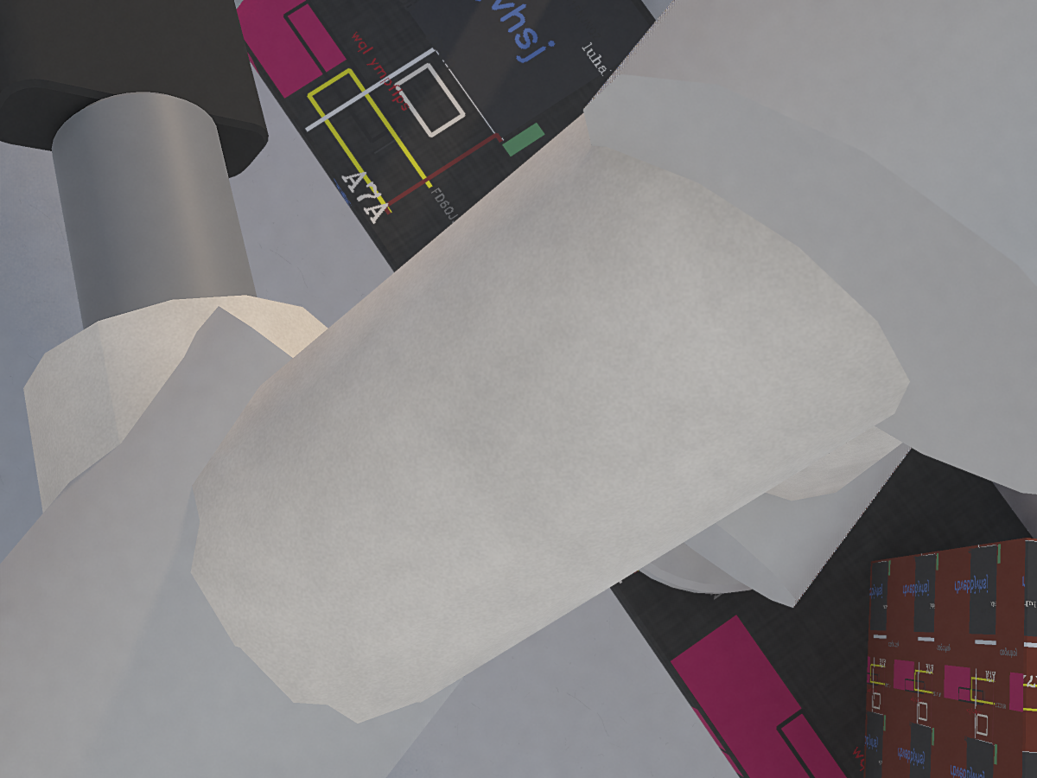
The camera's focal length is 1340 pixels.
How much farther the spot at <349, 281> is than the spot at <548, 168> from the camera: 49.5 inches.
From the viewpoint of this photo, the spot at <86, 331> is 12.8 inches away.
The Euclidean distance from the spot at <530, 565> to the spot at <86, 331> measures 5.3 inches.
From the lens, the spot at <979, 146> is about 6.8 inches away.
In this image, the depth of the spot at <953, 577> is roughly 22.9 inches.
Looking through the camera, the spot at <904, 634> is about 25.5 inches away.
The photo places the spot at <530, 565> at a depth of 10.2 inches.
